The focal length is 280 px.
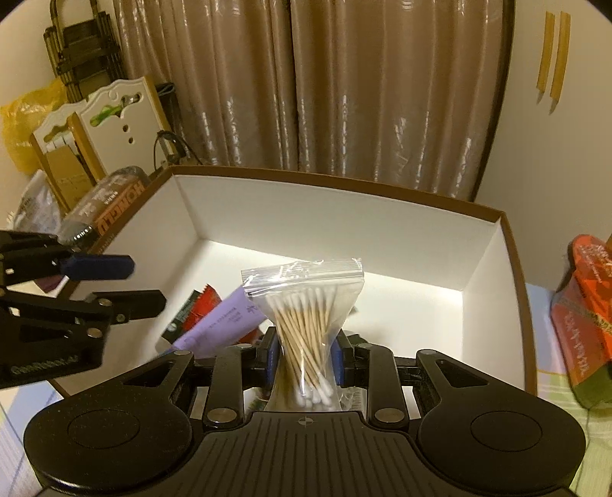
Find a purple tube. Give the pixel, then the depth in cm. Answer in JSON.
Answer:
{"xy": [226, 317], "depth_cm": 22.3}

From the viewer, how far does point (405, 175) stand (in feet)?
3.727

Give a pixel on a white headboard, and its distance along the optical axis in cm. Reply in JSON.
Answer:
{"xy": [114, 122], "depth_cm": 69.1}

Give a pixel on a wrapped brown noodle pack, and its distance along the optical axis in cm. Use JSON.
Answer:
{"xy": [114, 206], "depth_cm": 29.2}

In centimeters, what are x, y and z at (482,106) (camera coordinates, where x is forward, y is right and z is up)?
(74.2, 61.8, 55.3)

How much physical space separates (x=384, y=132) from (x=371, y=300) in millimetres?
989

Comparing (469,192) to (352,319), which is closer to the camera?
(352,319)

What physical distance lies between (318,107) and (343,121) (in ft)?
0.396

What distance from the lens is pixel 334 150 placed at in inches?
46.49

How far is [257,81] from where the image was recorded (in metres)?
1.024

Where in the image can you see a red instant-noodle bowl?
(585,321)

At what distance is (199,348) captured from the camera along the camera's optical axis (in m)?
0.202

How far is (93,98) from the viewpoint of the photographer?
1.924 ft

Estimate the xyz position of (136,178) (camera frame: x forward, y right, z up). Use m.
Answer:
(0.322, -0.227, 0.116)

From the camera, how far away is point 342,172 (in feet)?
4.039

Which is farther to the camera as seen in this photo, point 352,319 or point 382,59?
point 382,59

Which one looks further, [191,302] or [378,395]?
[191,302]

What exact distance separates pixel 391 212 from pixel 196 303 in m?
0.196

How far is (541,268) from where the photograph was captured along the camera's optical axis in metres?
0.435

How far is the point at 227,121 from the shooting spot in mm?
1169

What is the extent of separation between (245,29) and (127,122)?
59.0cm
